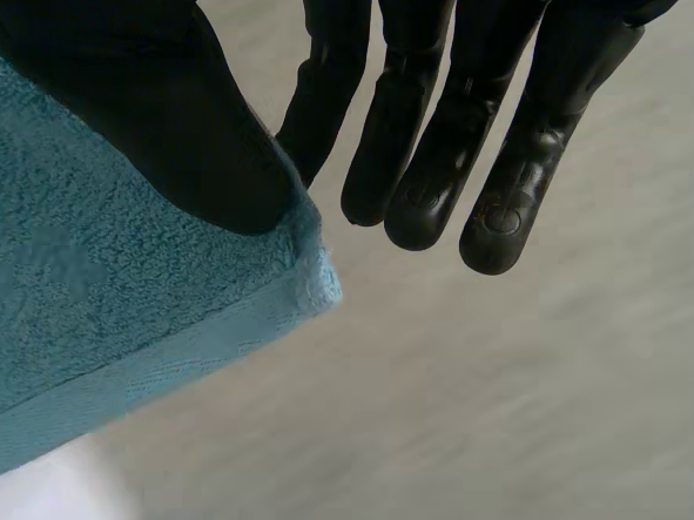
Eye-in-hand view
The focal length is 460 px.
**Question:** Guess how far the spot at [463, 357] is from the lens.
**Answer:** Looks like 58.4 cm.

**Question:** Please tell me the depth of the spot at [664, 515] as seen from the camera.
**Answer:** Approximately 62.1 cm.

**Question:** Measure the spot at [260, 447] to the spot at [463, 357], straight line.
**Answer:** I'd say 29.5 cm.

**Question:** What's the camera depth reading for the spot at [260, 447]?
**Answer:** That's 61.8 cm.

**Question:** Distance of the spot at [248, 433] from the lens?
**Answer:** Roughly 61.5 cm.

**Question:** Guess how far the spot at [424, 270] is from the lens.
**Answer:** The camera is 58.7 cm from the spot at [424, 270].

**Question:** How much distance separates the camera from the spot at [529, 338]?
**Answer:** Approximately 58.2 cm.

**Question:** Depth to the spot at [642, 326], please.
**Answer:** Around 58.0 cm.

